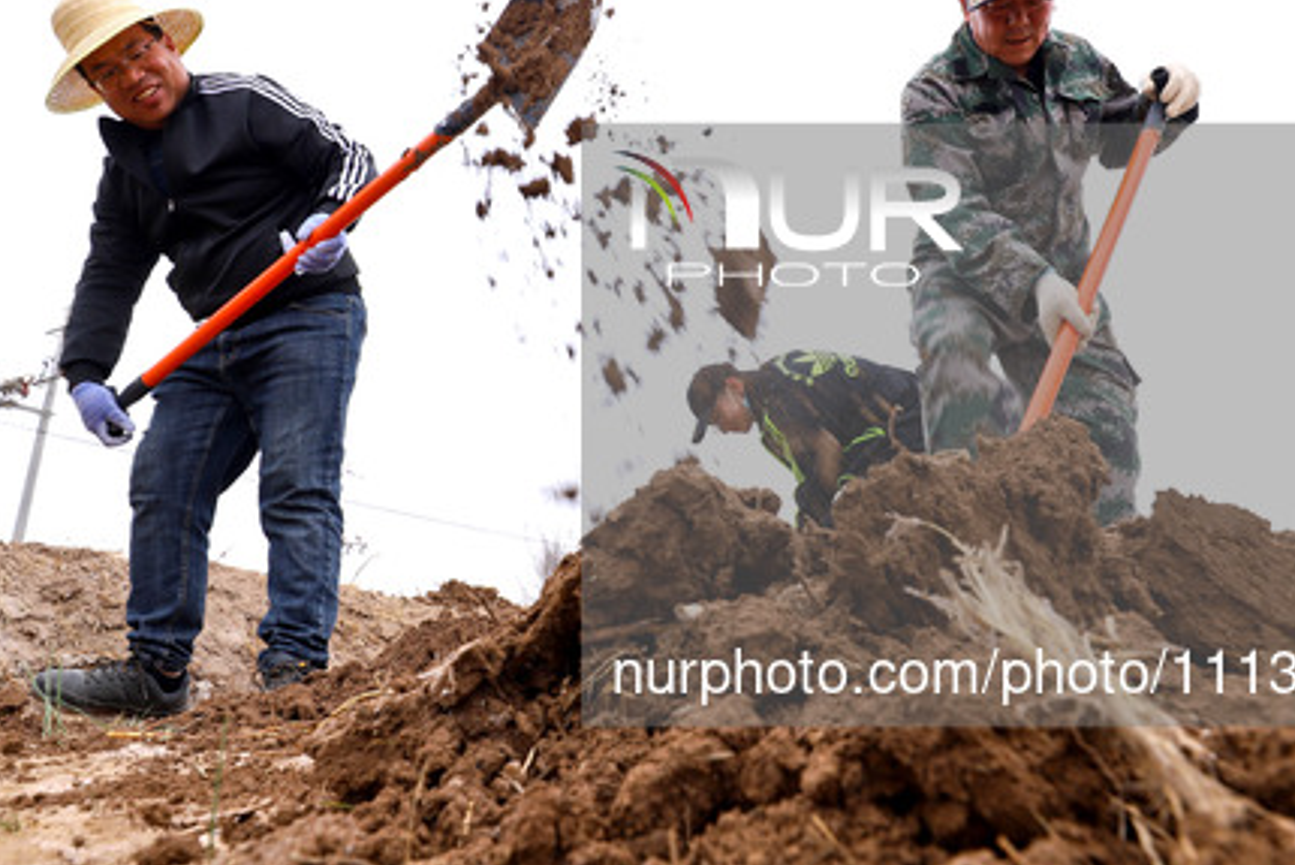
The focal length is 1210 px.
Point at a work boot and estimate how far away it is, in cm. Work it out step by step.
Position in the image: (112, 688)
Opposite edges: (34, 685), (185, 694)
Apparent size = √((185 - 34)² + (694 - 685)²) = 151 px
Physical size ≈ 30.5 cm
Depth = focal length · physical size / apparent size = 1210 · 30.5 / 151 = 244.4 cm
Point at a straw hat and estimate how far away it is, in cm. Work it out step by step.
Position in the image: (97, 31)
Opposite edges: (46, 94), (197, 10)
Apparent size = √((197 - 46)² + (94 - 10)²) = 173 px
Physical size ≈ 36.8 cm
Depth = focal length · physical size / apparent size = 1210 · 36.8 / 173 = 257.4 cm
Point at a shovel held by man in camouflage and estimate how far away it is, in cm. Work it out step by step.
Position in the image: (1097, 260)
Opposite edges: (1025, 429), (1167, 73)
Apparent size = √((1167 - 1025)² + (429 - 73)²) = 383 px
Physical size ≈ 81.2 cm
Depth = focal length · physical size / apparent size = 1210 · 81.2 / 383 = 256.5 cm
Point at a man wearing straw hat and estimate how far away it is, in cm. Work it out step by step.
Position in the image: (245, 378)
Opposite edges: (191, 10), (263, 685)
Apparent size = √((263 - 191)² + (685 - 10)²) = 679 px
Physical size ≈ 144.3 cm
Depth = focal length · physical size / apparent size = 1210 · 144.3 / 679 = 257.1 cm
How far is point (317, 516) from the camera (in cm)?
239.8
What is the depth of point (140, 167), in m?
2.597
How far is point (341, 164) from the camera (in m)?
2.632
